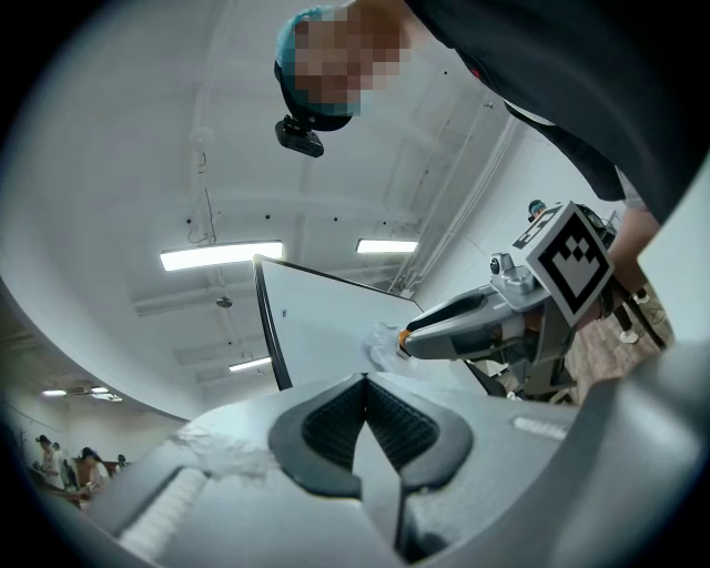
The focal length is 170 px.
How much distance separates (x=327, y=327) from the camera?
421 millimetres

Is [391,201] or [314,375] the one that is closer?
[314,375]

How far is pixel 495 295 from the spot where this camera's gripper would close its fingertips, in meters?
0.133

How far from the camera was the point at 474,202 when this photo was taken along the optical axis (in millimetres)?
2797

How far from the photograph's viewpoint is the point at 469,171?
283.4 cm

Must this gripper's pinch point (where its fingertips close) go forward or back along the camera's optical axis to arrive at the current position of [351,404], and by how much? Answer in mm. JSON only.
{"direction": "back", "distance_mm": 27}

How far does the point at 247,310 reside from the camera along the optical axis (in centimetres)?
301.8

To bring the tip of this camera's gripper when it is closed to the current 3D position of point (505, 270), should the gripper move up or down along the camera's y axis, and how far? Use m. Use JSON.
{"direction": "up", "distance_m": 0.069}

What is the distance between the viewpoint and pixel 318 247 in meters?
2.993

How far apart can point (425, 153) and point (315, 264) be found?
3037 mm

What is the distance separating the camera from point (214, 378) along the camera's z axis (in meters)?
3.612

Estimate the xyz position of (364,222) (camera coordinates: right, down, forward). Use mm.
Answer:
(123, -1225, 3082)

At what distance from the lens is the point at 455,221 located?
3062mm

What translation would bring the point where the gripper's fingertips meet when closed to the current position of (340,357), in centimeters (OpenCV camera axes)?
(-4.9, 11.1, 25.6)

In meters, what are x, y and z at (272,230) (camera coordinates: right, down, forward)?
(-1.314, -0.863, 2.337)

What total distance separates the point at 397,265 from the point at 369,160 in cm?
262.3

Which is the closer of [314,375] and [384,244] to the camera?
[314,375]

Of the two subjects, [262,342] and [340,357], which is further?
[262,342]

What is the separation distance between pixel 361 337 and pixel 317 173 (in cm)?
246.1

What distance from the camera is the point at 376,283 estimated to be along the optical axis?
4.327 meters

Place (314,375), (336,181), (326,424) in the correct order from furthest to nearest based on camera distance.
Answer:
(336,181) → (314,375) → (326,424)

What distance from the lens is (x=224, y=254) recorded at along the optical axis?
4.543ft

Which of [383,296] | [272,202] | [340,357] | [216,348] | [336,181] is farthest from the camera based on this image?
[216,348]

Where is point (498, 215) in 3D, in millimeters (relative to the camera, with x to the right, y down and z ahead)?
(2769, -1393, 2582)

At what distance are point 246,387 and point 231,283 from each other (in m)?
3.599

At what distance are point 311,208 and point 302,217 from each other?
0.210 metres

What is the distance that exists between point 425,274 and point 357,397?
415.4cm
